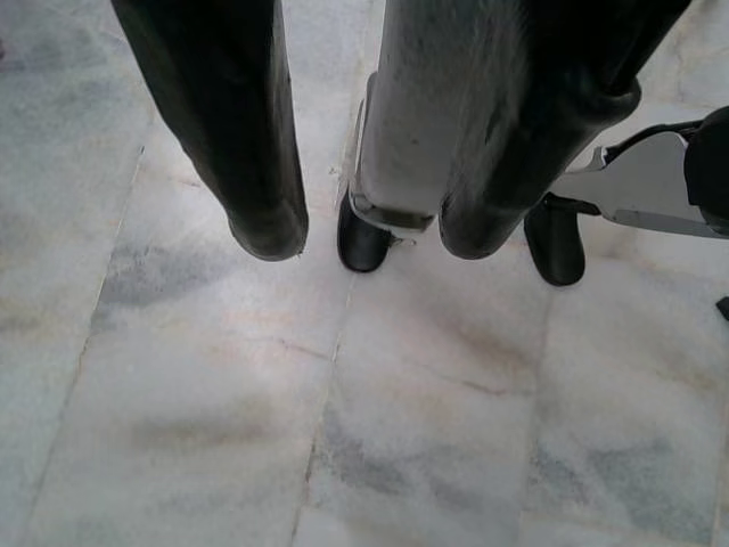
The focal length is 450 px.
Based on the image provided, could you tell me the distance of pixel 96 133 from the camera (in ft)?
1.914

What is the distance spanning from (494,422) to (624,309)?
0.775 ft

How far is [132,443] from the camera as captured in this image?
1.784 ft

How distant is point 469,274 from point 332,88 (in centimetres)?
31.0

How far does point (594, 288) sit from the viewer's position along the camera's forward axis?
0.609m

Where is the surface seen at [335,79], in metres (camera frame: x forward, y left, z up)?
(0.610, 0.039, 0.268)

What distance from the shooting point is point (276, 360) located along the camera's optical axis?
1.860 feet

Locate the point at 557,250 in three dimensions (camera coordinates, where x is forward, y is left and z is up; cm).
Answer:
(58.6, -25.2, 3.6)

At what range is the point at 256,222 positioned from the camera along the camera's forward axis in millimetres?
80

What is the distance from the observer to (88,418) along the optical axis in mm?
543

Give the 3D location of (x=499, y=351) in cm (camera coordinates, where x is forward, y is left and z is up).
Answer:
(58.9, -17.7, -9.7)

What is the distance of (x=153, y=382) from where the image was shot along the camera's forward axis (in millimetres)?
553

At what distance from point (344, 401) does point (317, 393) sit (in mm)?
36

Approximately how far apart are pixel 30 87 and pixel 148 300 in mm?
322

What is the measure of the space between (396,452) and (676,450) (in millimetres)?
370

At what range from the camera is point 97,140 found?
1.911 ft

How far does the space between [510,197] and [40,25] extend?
758 millimetres

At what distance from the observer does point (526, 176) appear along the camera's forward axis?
0.072m
